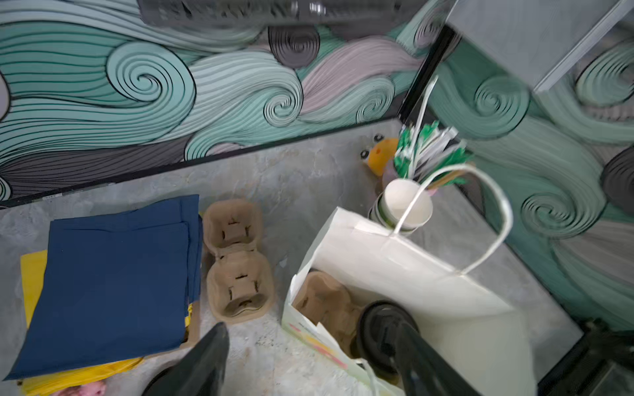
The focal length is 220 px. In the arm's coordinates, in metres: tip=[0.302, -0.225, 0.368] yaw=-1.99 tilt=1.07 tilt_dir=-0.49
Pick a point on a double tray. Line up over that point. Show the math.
Double tray: pixel (237, 260)
Where the gripper would land: (283, 357)
Error right in the picture: about -0.094 m
Error up in the picture: about 0.135 m
Picture right, in the arm's axes = (cos(yaw), sin(yaw)) = (cos(-1.99), sin(-1.99)) = (-0.407, -0.913)
Picture up, in the arm's axes = (-sin(yaw), cos(yaw)) = (0.913, -0.407)
Move = error right * picture right + error up * picture up = -0.094 * (-0.407, -0.913) + 0.135 * (0.913, -0.407) = (0.162, 0.031) m
Target = tip + move = (0.302, -0.225) + (0.162, 0.031) = (0.464, -0.194) m
Distance to move = sqrt(0.162^2 + 0.031^2) = 0.165 m
Lined up before moving (within 0.02 m)? 0.165 >= 0.02, so no
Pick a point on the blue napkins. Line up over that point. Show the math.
Blue napkins: pixel (113, 274)
Where the gripper would land: (283, 357)
Error right in the picture: about -0.285 m
Error up in the picture: about 0.105 m
Picture right, in the arm's axes = (cos(yaw), sin(yaw)) = (cos(-1.99), sin(-1.99)) = (-0.407, -0.913)
Picture up, in the arm's axes = (-sin(yaw), cos(yaw)) = (0.913, -0.407)
Move = error right * picture right + error up * picture up = -0.285 * (-0.407, -0.913) + 0.105 * (0.913, -0.407) = (0.212, 0.217) m
Target = tip + move = (0.302, -0.225) + (0.212, 0.217) = (0.514, -0.008) m
Distance to move = sqrt(0.212^2 + 0.217^2) = 0.303 m
Lined up before moving (within 0.02 m)? 0.303 >= 0.02, so no
